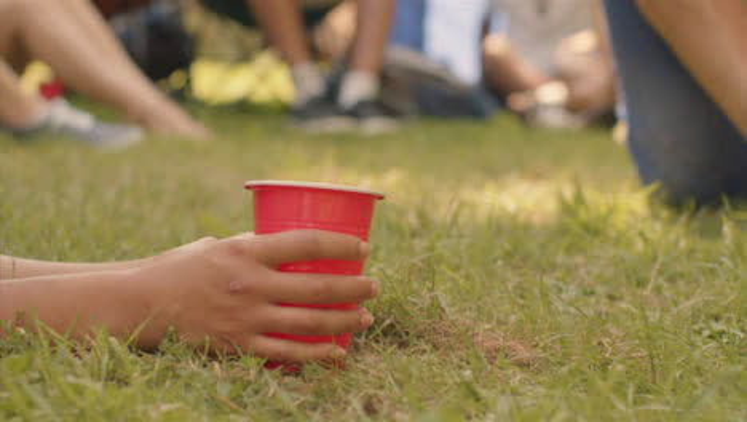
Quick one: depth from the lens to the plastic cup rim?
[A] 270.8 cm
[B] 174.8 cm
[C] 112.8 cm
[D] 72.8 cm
D
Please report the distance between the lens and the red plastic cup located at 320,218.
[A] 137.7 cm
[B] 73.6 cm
B
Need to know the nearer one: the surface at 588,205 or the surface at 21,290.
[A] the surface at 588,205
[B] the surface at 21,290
B
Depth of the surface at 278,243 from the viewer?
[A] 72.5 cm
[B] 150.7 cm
A
